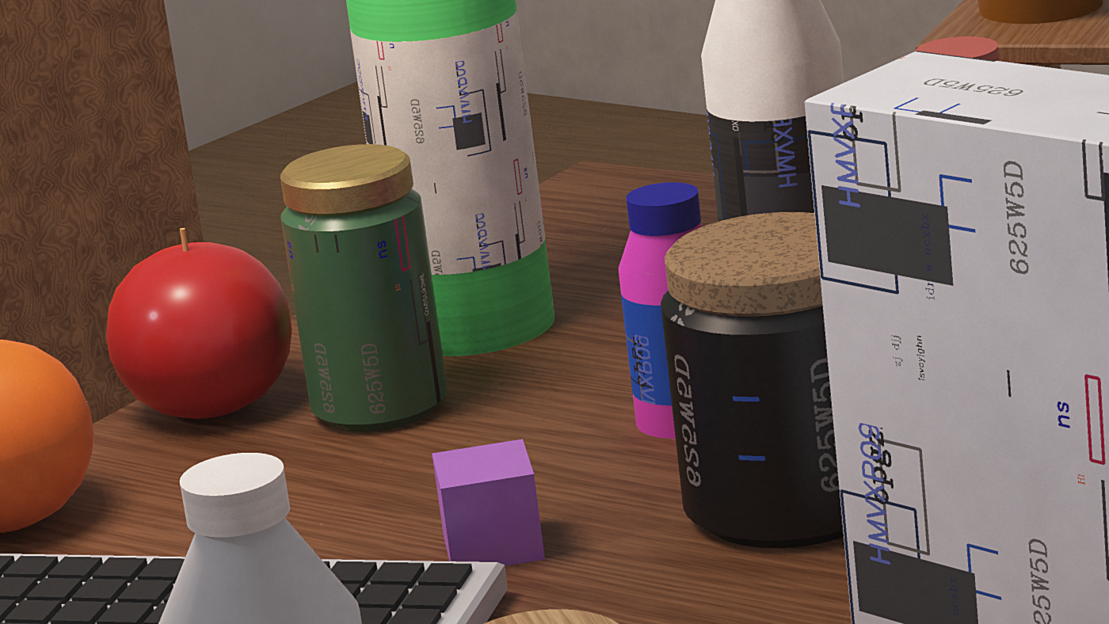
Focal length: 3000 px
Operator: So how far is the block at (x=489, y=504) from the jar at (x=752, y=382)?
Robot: About 11.5 cm.
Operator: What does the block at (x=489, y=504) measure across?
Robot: I'd put it at 3.7 cm.
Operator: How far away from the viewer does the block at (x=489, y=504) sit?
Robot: Depth: 114.9 cm.
